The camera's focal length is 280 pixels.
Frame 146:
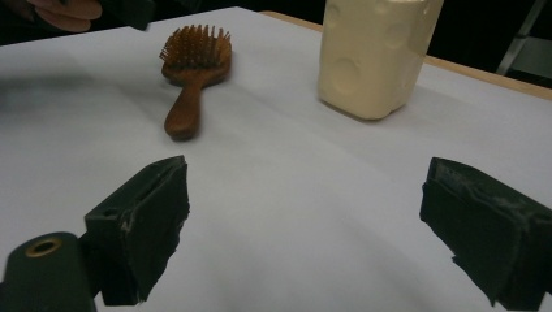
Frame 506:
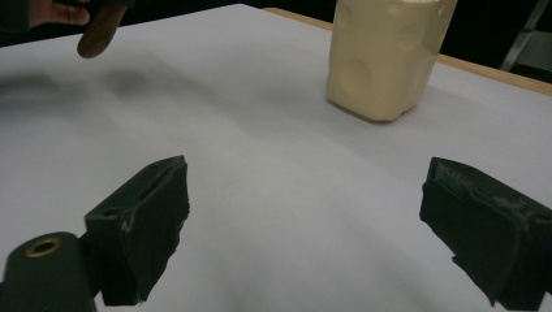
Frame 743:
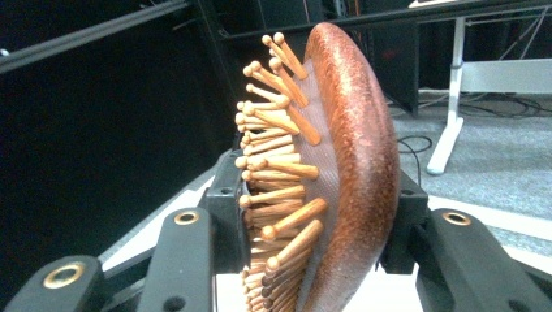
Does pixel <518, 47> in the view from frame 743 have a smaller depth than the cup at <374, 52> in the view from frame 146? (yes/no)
no
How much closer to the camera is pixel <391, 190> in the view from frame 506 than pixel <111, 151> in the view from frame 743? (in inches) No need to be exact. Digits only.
37
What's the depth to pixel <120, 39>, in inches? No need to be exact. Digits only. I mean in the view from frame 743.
43
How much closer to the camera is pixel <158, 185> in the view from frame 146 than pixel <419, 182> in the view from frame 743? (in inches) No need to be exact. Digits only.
49
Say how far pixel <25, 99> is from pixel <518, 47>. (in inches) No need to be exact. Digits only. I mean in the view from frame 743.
86
